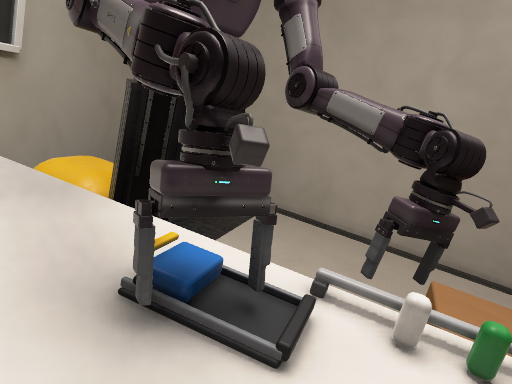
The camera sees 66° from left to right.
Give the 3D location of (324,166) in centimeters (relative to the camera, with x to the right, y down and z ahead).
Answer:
(58.6, -21.8, 338.6)

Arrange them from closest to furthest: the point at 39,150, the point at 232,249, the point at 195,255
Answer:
the point at 195,255, the point at 232,249, the point at 39,150

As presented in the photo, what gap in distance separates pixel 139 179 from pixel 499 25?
2.90m

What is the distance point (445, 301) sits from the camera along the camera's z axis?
143.0 centimetres

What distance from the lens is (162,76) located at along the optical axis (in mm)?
387

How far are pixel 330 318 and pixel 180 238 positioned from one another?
9.51 inches

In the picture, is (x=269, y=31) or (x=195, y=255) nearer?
(x=195, y=255)

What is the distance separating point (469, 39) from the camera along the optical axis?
9.422 ft

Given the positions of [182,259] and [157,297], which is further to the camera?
[182,259]

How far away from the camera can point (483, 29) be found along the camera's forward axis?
111.51 inches

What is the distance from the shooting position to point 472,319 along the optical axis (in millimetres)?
1341

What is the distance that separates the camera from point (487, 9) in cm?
280.5

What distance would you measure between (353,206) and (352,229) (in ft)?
0.66

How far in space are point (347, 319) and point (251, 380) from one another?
178mm

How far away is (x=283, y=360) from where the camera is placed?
1.164 ft

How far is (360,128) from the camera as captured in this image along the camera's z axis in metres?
0.72

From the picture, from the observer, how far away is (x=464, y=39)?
2.88 metres

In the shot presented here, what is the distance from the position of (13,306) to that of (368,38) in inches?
127.57

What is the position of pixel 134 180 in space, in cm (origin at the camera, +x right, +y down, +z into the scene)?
(-33.0, -3.1, 107.5)

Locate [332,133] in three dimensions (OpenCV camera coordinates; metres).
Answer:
(0.642, -0.491, 3.318)

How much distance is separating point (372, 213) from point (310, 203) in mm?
530

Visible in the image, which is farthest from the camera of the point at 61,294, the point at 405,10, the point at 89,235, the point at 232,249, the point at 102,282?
the point at 405,10
